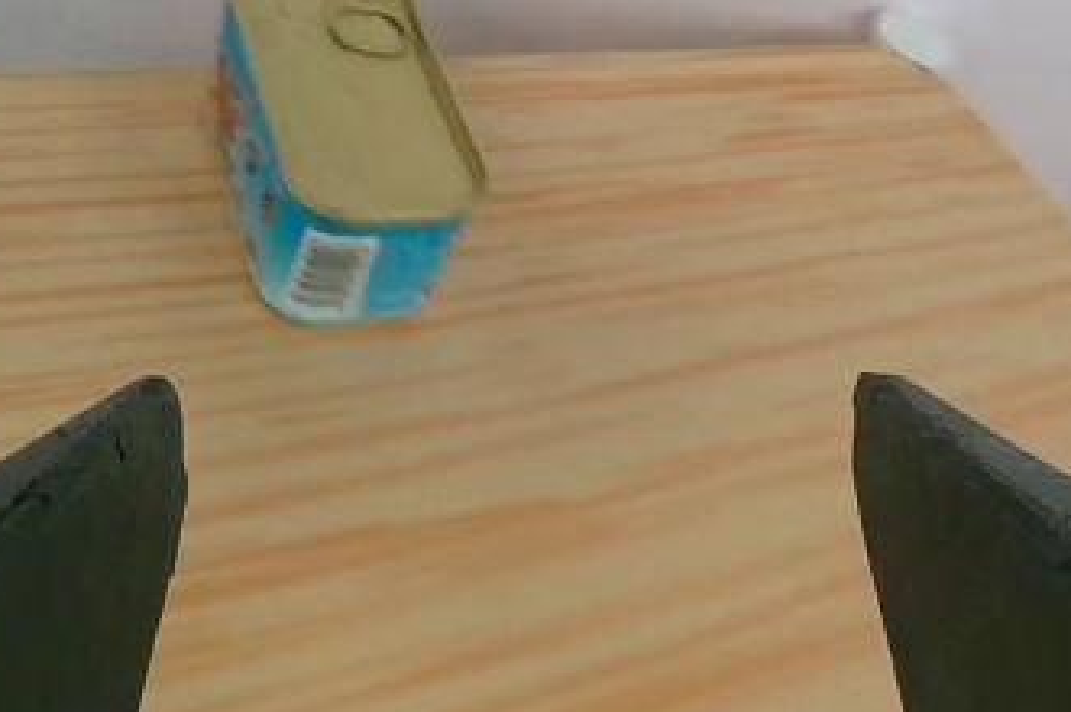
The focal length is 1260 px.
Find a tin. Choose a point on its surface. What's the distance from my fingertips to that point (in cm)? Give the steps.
Where the fingertips would meet: at (514, 415), depth ≈ 14.9 cm
Tin: at (347, 144), depth ≈ 32.0 cm
Ahead = object depth - fingertip depth = 32.0 - 14.9 = 17.1 cm
Right of the fingertips ≈ -4.5 cm
Down from the fingertips ≈ -4.8 cm
Total distance = √(ahead² + right² + down²) = √(17.1² + (-4.5)² + (-4.8)²) = 18.3 cm
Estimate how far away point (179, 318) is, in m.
0.32
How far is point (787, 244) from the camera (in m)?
0.42
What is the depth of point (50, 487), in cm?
10.9
